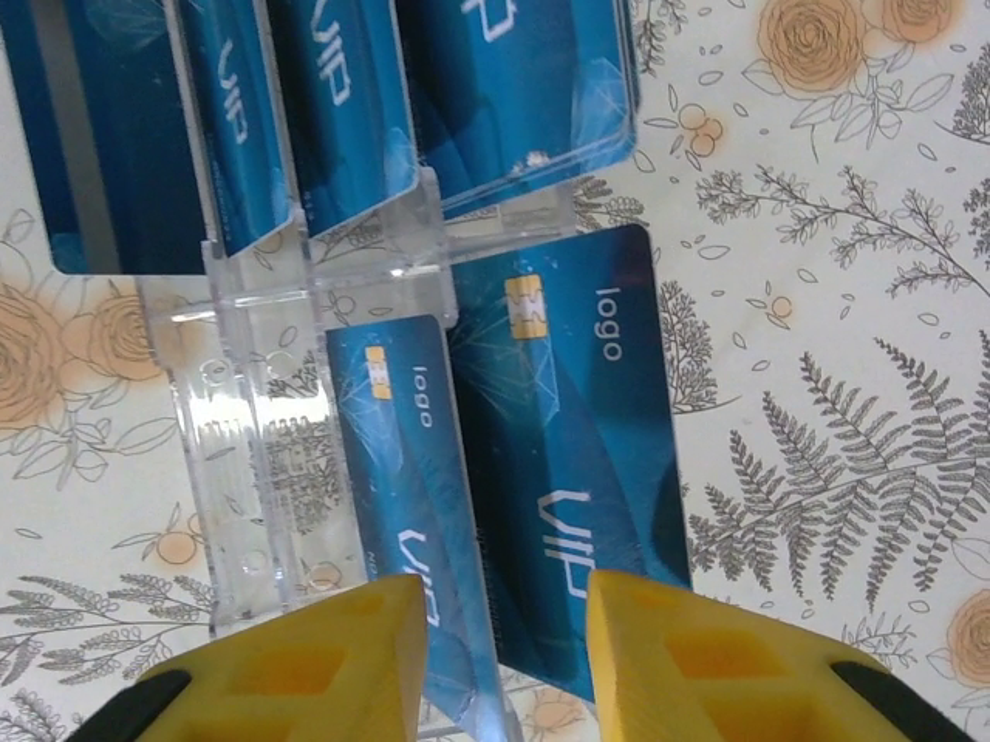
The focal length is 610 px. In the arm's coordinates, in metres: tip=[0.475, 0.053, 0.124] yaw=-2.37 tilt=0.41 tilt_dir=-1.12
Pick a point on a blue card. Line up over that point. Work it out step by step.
Blue card: pixel (406, 495)
Spot straight below the gripper: (493, 563)
Gap right in the image ≈ -0.016 m
Gap up in the image ≈ 0.010 m
Image right, in the arm's axes = (cos(yaw), sin(yaw)) = (cos(-2.37), sin(-2.37)) = (-0.717, -0.697)
Image up, in the arm's axes = (-sin(yaw), cos(yaw)) = (0.697, -0.717)
Move = gap right · image right + gap up · image up = -0.016 · (-0.717, -0.697) + 0.010 · (0.697, -0.717) = (0.018, 0.004) m
Goal = tip + move = (0.475, 0.053) + (0.018, 0.004) = (0.493, 0.057) m
Distance to move = √(0.018² + 0.004²) = 0.018 m
Already lined up (within 0.02 m)? 0.018 < 0.02, so yes
